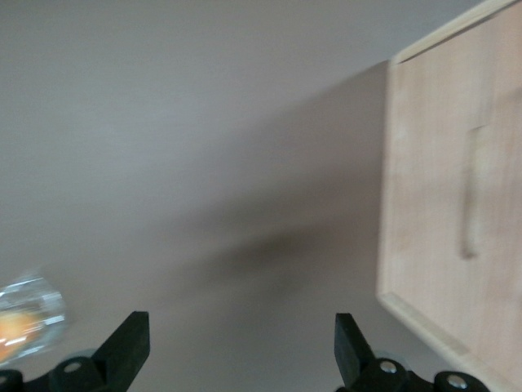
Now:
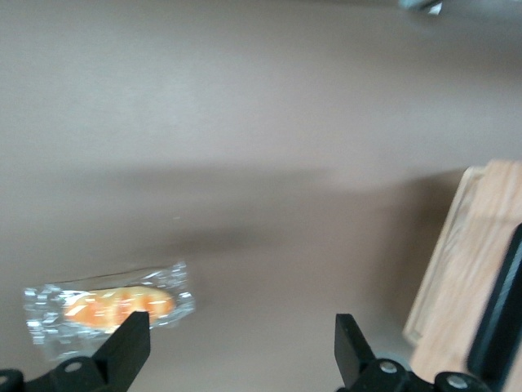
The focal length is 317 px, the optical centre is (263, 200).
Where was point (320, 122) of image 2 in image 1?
[159, 60]
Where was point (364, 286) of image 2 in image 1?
[299, 252]
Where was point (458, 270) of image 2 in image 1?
[413, 199]
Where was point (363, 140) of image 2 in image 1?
[228, 67]
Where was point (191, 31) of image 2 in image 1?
out of view
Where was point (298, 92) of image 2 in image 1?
[115, 31]
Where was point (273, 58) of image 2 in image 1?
out of view
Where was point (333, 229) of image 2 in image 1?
[227, 190]
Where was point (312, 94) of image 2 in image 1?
[135, 28]
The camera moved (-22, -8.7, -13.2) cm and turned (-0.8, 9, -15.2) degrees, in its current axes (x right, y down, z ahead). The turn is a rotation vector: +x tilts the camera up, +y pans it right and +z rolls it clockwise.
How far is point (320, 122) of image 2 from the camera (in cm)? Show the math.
In image 1: (159, 60)
Lens distortion: small
Corrected for the turn = (159, 60) rotated by (0.8, -9, 15.2) degrees = (145, 16)
Shift in x = 145 - 320 = -175 px
Pixels from centre = 145 - 263 = -118 px
Depth = (focal length · move right - pixels from centre · move ahead) / shift = (317 · (-22) - (-118) · (-13.2)) / (-175) = (-6974 - 1557.6) / (-175) = -8531.6 / (-175) = 48.8 cm
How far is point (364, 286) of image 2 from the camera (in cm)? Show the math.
In image 1: (299, 252)
Lens distortion: small
Corrected for the turn = (299, 252) rotated by (0.8, -9, 15.2) degrees = (235, 248)
Shift in x = 235 - 364 = -129 px
Pixels from centre = 235 - 263 = -28 px
Depth = (focal length · move right - pixels from centre · move ahead) / shift = (317 · (-22) - (-28) · (-13.2)) / (-129) = (-6974 - 369.6) / (-129) = -7343.6 / (-129) = 56.9 cm
